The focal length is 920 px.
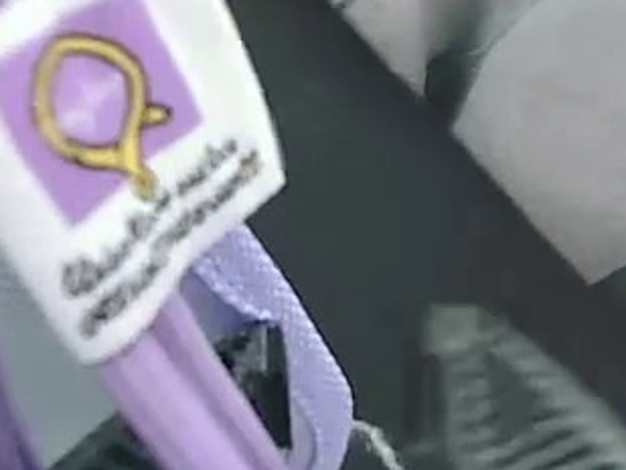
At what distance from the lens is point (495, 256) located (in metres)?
0.444

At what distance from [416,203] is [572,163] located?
0.099 metres

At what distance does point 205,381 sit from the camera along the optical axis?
0.106 meters

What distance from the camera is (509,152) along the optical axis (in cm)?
49.5

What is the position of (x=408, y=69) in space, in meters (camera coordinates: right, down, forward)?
(0.053, -0.092, 0.504)

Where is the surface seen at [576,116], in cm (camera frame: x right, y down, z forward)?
(13.7, -6.1, 46.8)

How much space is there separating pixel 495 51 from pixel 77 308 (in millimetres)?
416

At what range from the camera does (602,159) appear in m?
0.475

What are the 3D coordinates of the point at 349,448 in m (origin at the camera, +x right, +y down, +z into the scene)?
(0.015, 0.085, 0.371)

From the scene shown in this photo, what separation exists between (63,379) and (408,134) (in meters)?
0.210

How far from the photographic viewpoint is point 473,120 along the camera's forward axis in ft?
1.651

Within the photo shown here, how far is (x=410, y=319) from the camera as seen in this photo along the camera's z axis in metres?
0.410

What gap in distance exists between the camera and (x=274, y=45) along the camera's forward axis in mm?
461

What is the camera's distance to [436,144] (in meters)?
0.466

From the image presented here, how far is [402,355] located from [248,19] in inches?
7.43

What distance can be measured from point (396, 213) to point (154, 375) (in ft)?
1.113

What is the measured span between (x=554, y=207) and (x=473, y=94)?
3.03 inches

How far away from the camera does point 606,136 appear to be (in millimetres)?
467
